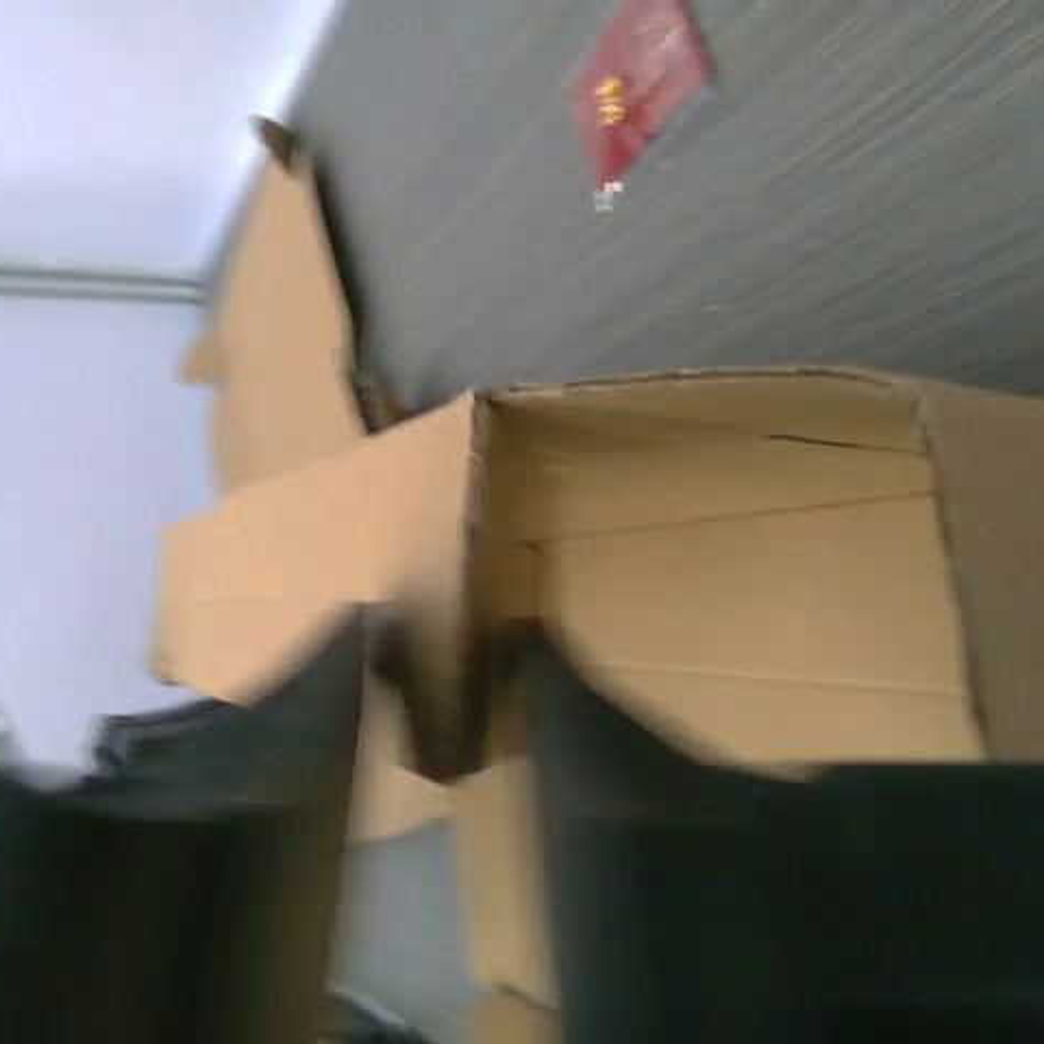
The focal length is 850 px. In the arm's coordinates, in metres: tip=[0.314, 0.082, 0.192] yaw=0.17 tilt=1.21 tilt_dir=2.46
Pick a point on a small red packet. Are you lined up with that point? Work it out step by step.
Small red packet: pixel (647, 59)
Where the gripper would land if lowered vertically: (996, 558)
Error right in the image ≈ -0.138 m
Error up in the image ≈ 0.182 m
Image right, in the arm's axes = (cos(yaw), sin(yaw)) = (cos(0.17), sin(0.17)) = (0.986, 0.169)
Image up, in the arm's axes = (-sin(yaw), cos(yaw)) = (-0.169, 0.986)
Move = error right × image right + error up × image up = -0.138 × (0.986, 0.169) + 0.182 × (-0.169, 0.986) = (-0.167, 0.156) m
Goal = tip + move = (0.314, 0.082) + (-0.167, 0.156) = (0.147, 0.238) m
Length of the move = √((-0.167)² + 0.156²) = 0.229 m
Lined up (within 0.02 m)? 0.229 ≥ 0.02, so no
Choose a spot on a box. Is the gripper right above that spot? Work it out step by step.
Box: pixel (808, 566)
Where the gripper would land if lowered vertically: (996, 558)
Error right in the image ≈ -0.062 m
Error up in the image ≈ -0.011 m
Image right, in the arm's axes = (cos(yaw), sin(yaw)) = (cos(0.17), sin(0.17)) = (0.986, 0.169)
Image up, in the arm's axes = (-sin(yaw), cos(yaw)) = (-0.169, 0.986)
Move = error right × image right + error up × image up = -0.062 × (0.986, 0.169) + (-0.011) × (-0.169, 0.986) = (-0.059, -0.021) m
Goal = tip + move = (0.314, 0.082) + (-0.059, -0.021) = (0.255, 0.061) m
Length of the move = √((-0.059)² + (-0.021)²) = 0.063 m
Lined up (within 0.02 m)? 0.063 ≥ 0.02, so no
